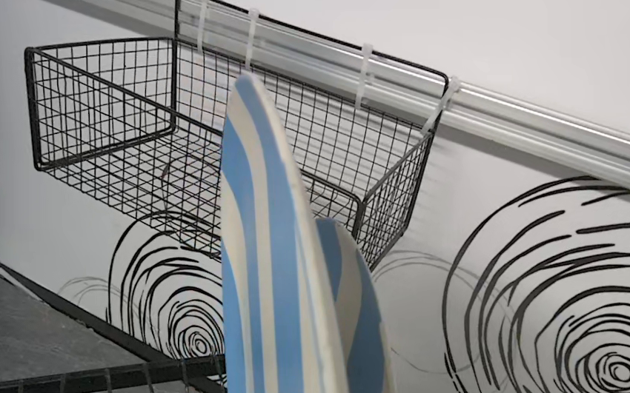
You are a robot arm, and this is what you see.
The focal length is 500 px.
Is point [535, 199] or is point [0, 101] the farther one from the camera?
Point [0, 101]
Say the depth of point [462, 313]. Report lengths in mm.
479 mm
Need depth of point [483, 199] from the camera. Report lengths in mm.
439 mm
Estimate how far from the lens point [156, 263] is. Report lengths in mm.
680 mm
